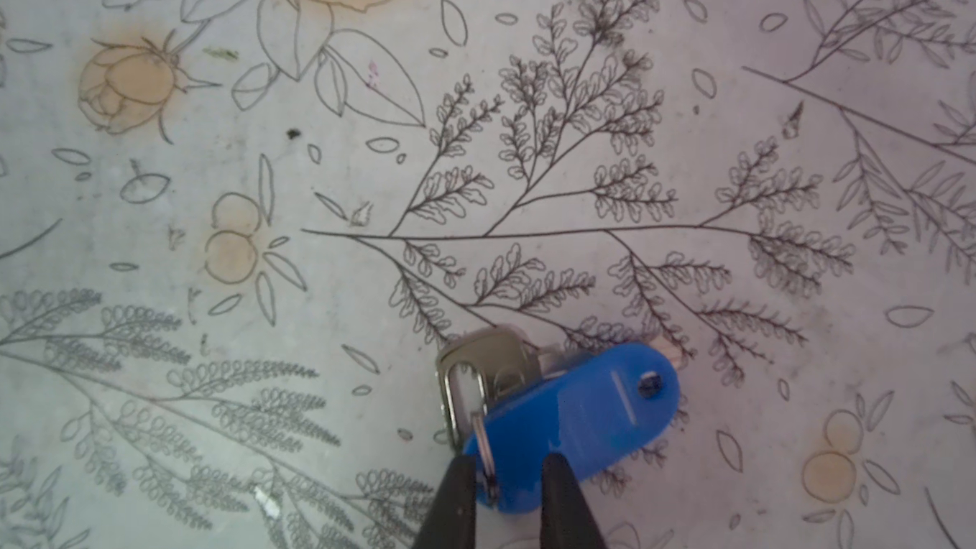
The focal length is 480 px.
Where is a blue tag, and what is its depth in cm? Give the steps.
Location: (599, 411)
Opposite edges: (495, 469), (672, 366)
Size in the image = √((672 − 495)² + (469 − 366)²) = 205 px
Real size ≈ 4.1 cm
Distance = focal length × real size ÷ size in the image = 480 × 4.1 ÷ 205 = 9.6 cm
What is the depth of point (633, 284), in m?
0.11
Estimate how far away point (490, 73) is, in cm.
10.4
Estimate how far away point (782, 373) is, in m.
0.11
